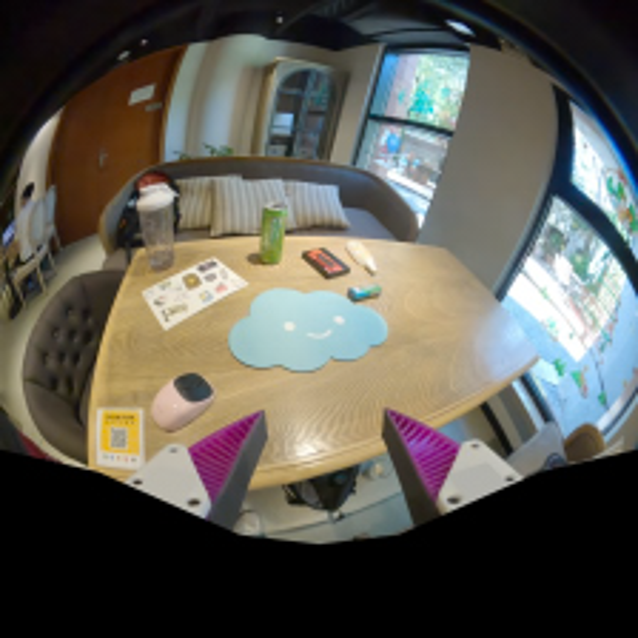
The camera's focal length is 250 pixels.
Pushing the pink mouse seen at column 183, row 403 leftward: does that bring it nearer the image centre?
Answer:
no
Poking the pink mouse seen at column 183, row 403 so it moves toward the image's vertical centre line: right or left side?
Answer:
left
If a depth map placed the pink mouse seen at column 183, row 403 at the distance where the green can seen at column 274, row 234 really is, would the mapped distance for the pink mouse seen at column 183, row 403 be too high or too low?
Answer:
too high
